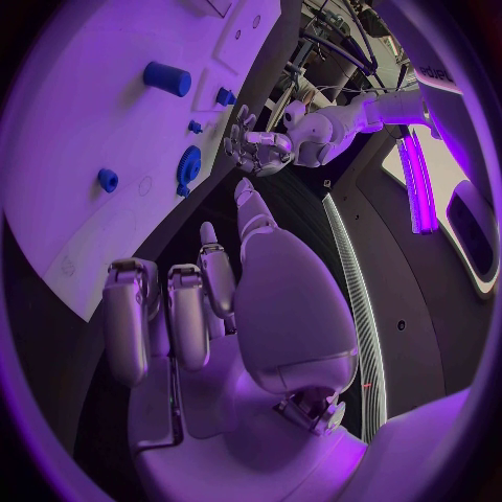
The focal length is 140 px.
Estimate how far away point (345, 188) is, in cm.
208.0
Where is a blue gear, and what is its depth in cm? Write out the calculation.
Location: (188, 166)
Edges: (177, 193), (197, 148)
Apparent size = sqrt((197 - 177)^2 + (193 - 148)^2) = 49 px
Actual size ≈ 7.6 cm
Distance from the camera = focal length * actual size / apparent size = 140 * 7.6 / 49 = 21.7 cm
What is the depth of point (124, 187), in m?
0.114
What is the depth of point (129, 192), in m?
0.125
